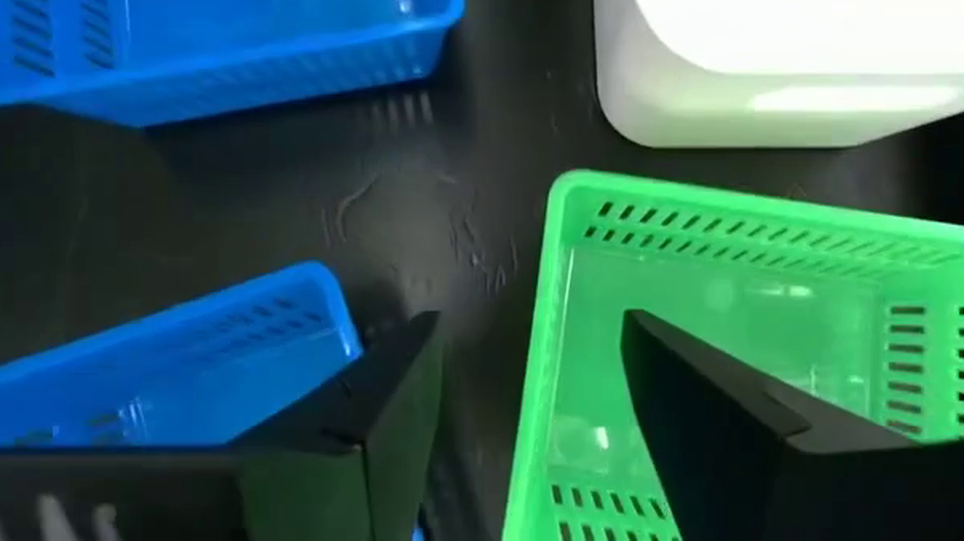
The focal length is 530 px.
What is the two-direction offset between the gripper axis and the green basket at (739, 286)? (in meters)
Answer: 0.084 to the right and 0.029 down
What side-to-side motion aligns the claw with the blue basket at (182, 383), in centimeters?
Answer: 12.8 to the left
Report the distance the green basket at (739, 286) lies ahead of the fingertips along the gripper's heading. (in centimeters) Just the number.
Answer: 9.1
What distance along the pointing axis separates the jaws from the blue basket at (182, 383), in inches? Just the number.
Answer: 2.8
